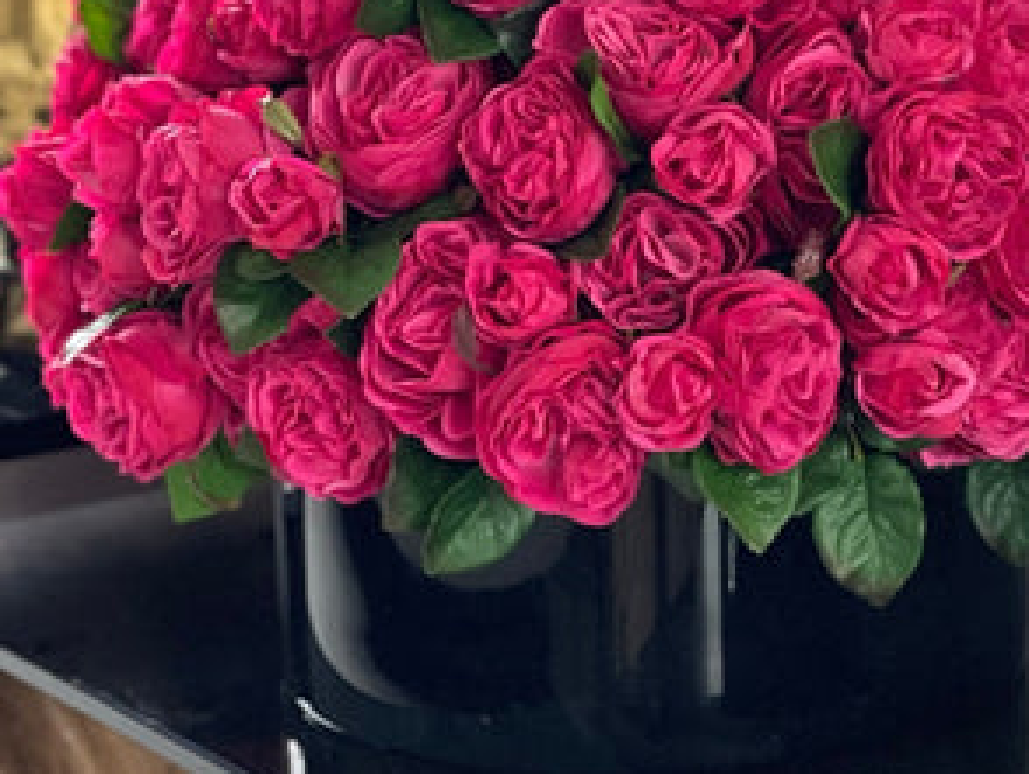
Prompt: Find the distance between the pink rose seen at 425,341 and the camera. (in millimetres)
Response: About 1772 millimetres.

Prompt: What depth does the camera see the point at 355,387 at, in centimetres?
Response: About 179.5 centimetres.

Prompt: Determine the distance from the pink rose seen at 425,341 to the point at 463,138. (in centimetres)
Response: About 7.1 centimetres.

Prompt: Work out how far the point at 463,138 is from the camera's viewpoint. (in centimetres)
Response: About 178.5 centimetres.

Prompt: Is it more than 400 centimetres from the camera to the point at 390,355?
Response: No.

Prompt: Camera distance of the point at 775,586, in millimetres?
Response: About 1824 millimetres.

